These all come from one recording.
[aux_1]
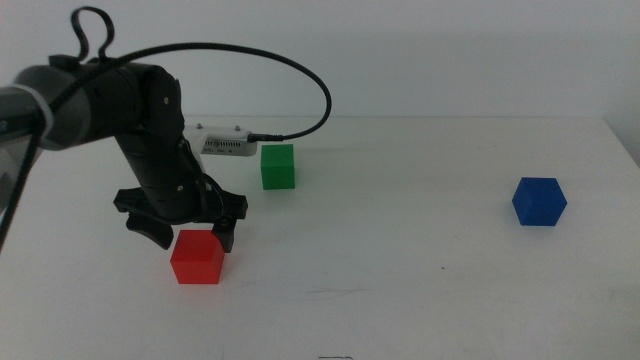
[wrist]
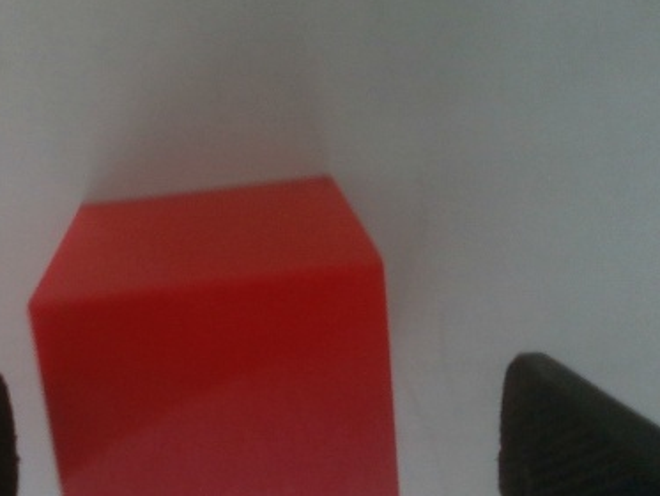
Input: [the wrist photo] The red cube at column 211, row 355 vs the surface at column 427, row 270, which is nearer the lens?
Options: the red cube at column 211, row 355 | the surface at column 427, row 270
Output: the red cube at column 211, row 355
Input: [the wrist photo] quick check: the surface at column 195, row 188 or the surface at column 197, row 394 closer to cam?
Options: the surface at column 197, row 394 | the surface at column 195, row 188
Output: the surface at column 197, row 394
